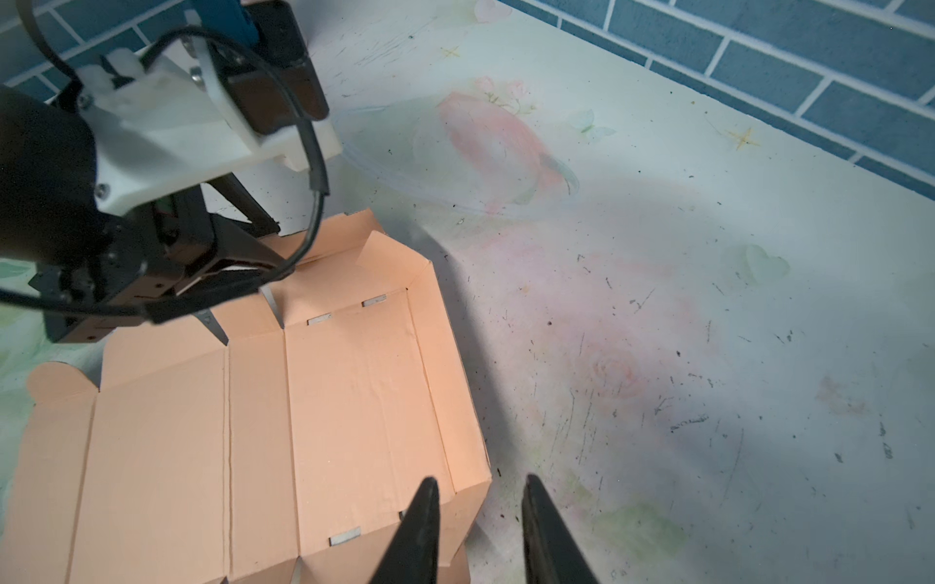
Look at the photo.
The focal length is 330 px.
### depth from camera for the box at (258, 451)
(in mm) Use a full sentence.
Measured from the camera, the box at (258, 451) is 231 mm away.

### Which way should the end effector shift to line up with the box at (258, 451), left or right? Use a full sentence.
To center on the box at (258, 451), the arm must translate left.

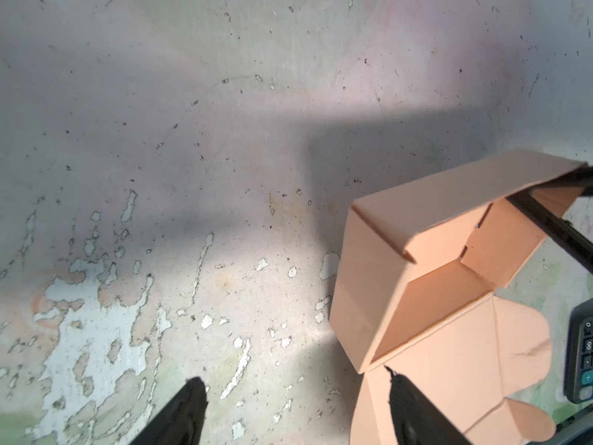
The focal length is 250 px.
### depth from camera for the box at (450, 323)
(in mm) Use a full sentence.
Measured from the camera, the box is 180 mm away.

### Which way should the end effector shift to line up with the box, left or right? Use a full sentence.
To center on the box, the arm must translate right.

